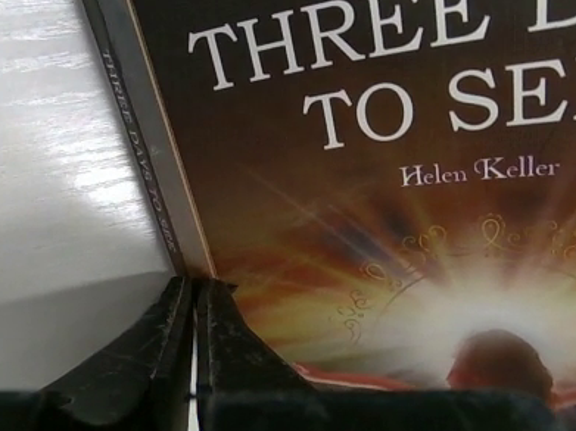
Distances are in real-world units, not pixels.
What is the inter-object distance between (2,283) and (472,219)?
0.101 meters

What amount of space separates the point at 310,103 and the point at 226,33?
0.021 metres

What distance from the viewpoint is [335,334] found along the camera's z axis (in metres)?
0.143

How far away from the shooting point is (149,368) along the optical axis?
0.281ft

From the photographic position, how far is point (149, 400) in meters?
0.072

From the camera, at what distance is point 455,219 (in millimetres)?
121

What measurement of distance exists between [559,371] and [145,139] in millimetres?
105

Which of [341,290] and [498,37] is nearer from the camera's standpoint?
[498,37]

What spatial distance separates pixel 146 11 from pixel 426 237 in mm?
73

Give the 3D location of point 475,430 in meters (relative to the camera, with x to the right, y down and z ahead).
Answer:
(0.010, 0.012, 0.034)

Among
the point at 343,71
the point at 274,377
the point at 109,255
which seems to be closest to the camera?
the point at 274,377

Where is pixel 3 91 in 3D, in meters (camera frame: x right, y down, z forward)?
(-0.057, -0.025, 0.111)

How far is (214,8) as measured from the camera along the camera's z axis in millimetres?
109

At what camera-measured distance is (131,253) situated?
138 mm

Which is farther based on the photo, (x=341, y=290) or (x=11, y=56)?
(x=341, y=290)

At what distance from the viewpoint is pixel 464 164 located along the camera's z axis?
0.377 ft

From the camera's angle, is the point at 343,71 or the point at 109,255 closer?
the point at 343,71

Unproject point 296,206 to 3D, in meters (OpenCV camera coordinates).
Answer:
(0.002, -0.002, 0.127)

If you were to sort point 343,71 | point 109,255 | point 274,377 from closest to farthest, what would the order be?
point 274,377, point 343,71, point 109,255

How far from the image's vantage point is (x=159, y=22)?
0.112m

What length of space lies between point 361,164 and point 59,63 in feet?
0.216

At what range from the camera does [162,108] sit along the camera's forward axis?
0.121 m
